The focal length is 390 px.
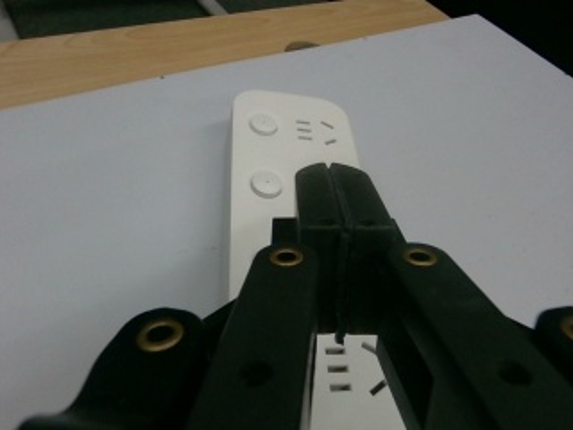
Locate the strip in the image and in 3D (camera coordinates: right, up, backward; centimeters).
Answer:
(274, 156), at (-0.6, 2.9, -19.8)

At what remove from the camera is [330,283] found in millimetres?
84

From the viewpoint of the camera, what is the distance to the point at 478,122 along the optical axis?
315 mm

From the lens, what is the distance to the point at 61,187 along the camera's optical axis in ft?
0.661

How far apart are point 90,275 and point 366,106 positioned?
0.723ft

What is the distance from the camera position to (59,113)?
23.2 cm

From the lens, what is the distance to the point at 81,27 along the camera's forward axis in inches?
60.06

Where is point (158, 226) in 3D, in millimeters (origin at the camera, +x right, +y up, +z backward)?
(-64, -6, -198)

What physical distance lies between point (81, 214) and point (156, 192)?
3.7 centimetres

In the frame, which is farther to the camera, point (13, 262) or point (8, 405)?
point (13, 262)

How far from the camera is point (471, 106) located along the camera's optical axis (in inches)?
12.91

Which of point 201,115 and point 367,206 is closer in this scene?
point 367,206

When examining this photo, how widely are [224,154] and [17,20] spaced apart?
1.709 meters

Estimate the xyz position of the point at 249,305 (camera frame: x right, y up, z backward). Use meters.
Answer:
(-0.006, -0.015, -0.064)

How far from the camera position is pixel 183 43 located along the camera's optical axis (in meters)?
0.331

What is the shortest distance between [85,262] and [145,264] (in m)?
0.026

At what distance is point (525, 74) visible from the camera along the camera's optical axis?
388mm

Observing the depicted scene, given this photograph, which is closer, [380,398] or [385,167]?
[380,398]
